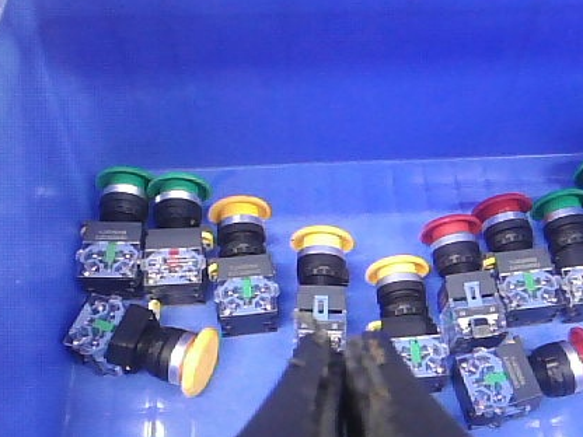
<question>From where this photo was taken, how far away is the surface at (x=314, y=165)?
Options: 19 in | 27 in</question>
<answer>19 in</answer>
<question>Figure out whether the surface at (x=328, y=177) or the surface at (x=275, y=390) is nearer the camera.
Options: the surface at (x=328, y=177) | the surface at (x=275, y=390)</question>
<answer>the surface at (x=275, y=390)</answer>
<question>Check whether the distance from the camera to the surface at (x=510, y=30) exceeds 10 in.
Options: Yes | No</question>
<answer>Yes</answer>
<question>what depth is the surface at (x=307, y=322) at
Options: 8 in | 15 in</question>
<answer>15 in</answer>
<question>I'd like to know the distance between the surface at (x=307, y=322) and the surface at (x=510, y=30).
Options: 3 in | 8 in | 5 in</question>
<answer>8 in</answer>
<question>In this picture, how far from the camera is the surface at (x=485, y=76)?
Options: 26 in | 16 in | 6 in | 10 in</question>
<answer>16 in</answer>
